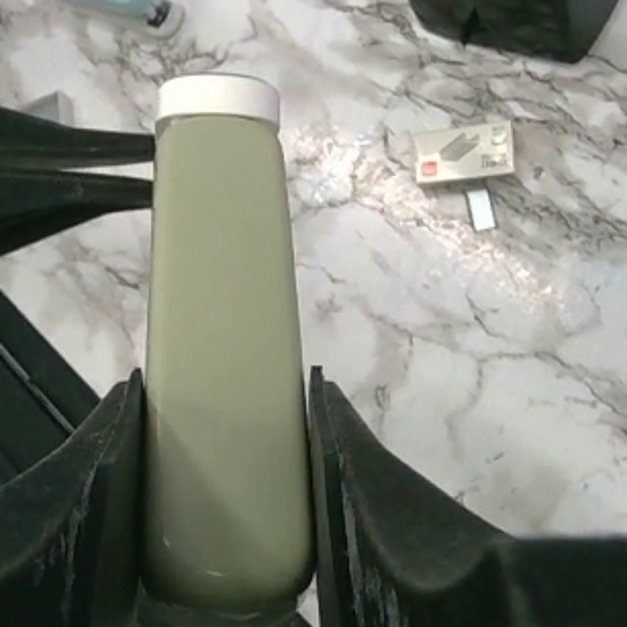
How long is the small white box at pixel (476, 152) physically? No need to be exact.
0.05 m
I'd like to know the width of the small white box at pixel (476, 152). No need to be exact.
0.03 m
